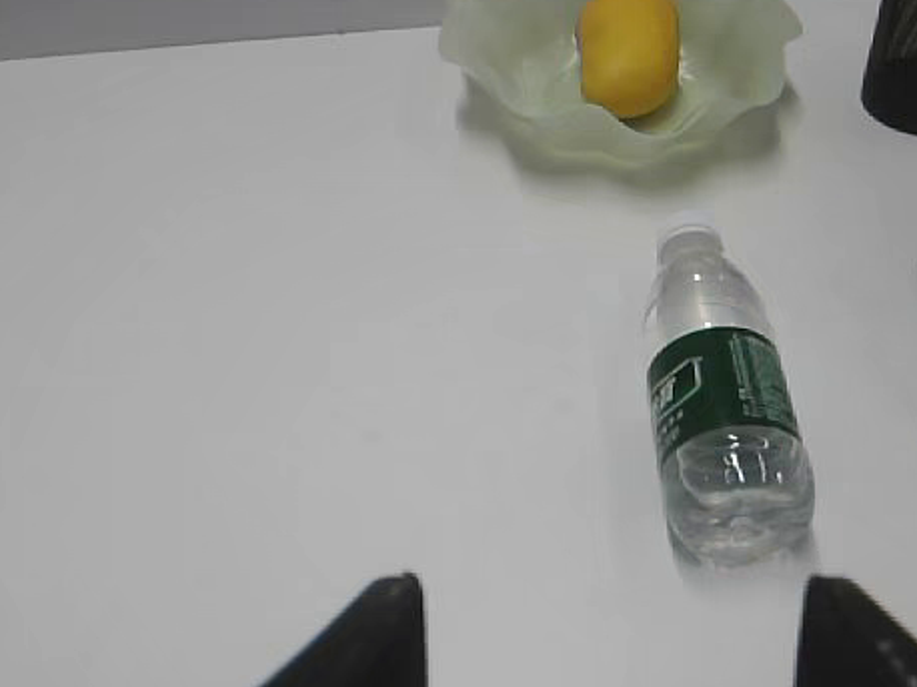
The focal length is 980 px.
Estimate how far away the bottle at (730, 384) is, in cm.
40.2
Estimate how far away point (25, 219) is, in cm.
54.9
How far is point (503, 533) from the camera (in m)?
0.414
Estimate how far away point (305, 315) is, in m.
0.499
